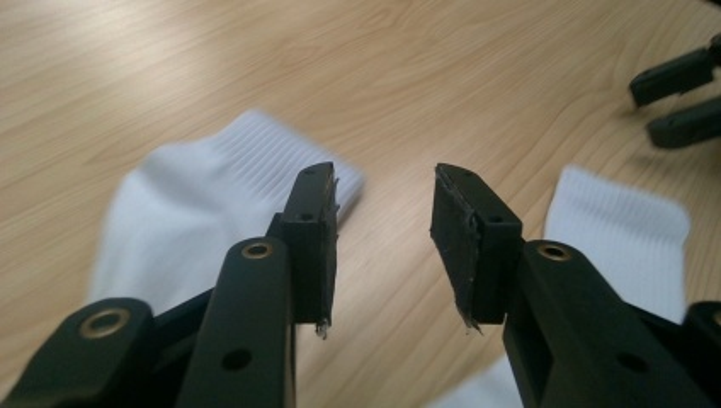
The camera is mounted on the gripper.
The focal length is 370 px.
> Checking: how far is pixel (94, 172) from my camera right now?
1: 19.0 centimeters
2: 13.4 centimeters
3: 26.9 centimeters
1
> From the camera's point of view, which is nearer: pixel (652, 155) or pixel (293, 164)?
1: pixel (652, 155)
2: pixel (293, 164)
2
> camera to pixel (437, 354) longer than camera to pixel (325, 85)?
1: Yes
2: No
2
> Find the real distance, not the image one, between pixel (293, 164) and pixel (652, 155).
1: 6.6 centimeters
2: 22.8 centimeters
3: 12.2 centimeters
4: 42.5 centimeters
2
